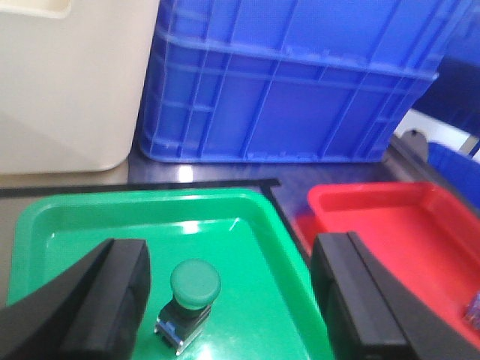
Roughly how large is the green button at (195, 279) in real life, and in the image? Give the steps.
Physical size ≈ 3.6 cm
Edges: (195, 259), (195, 309)
Apparent size = 309 − 259 = 50 px
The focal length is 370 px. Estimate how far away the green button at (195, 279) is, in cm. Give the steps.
Distance from the camera = focal length × physical size / apparent size = 370 × 3.6 / 50 = 26.6 cm
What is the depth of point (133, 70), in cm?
37.0
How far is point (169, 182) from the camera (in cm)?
46.2
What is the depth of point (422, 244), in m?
0.499
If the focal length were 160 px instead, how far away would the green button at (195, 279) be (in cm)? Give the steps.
Distance from the camera = focal length × physical size / apparent size = 160 × 3.6 / 50 = 11.5 cm
